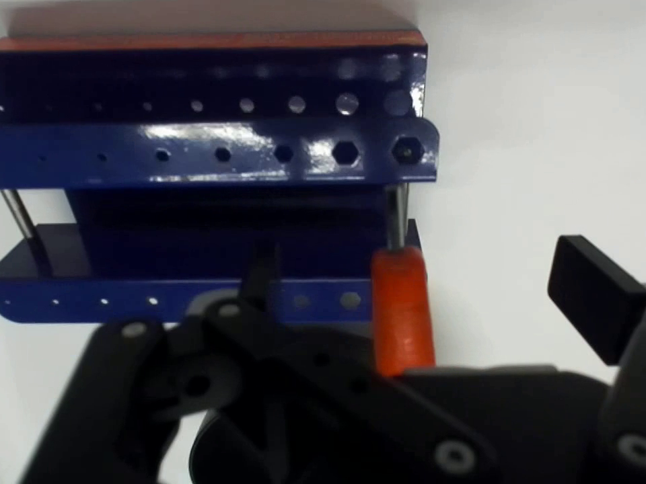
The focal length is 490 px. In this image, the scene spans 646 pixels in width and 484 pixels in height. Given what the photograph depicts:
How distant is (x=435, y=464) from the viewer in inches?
2.65

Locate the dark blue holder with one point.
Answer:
(177, 156)

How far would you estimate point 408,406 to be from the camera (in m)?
0.074

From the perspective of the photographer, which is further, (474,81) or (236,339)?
(474,81)

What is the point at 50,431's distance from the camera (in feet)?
0.256

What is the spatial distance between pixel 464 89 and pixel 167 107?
0.139m

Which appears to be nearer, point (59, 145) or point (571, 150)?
point (59, 145)

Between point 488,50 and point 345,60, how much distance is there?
3.05 inches

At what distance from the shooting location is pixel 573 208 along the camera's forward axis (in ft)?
0.846

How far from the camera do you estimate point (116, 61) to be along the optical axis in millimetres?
206

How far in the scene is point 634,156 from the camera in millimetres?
245

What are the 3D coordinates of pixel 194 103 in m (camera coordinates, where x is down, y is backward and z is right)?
(-0.059, -0.211, -0.054)

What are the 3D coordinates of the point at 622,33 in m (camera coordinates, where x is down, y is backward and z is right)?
(-0.096, -0.221, 0.137)

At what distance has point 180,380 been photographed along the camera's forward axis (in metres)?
0.111

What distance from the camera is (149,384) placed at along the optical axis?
3.45 inches

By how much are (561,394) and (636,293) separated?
0.178 ft

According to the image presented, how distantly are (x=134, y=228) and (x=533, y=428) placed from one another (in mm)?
210

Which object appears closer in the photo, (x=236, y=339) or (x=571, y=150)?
(x=236, y=339)
